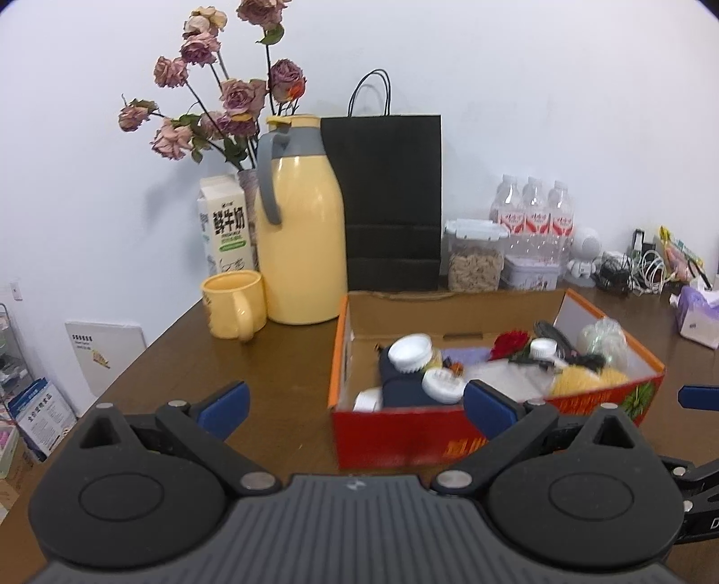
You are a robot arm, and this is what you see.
Operator: Which one is farther, camera-wise: point (519,513) or point (469,109)?
Robot: point (469,109)
Operator: What's the distance to point (307,198) from the camera position? I need it in millimetres.
Robot: 448 millimetres
Operator: Has point (577,274) got more than 300 millimetres of space between it and the camera? Reply YES or NO.
Robot: YES
